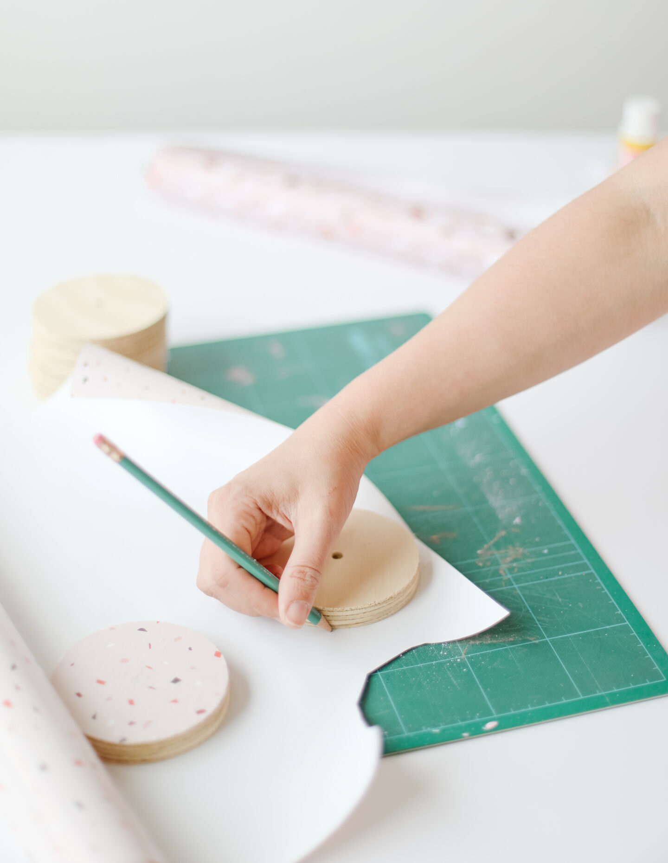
Query: Measure the straight-line distance from point (x=549, y=164) to the green pencil seen at (x=200, y=524). In inches, please.
Result: Around 30.9 inches
Query: Find the real distance, not the image one, between the roll of terrazzo wrapping paper seen at (x=329, y=209) and the paint bottle seen at (x=637, y=128). In inches, please.
Result: Around 11.5 inches
Query: Give me the range from the camera to the green pencil. In inches, please.
Result: Around 28.7 inches
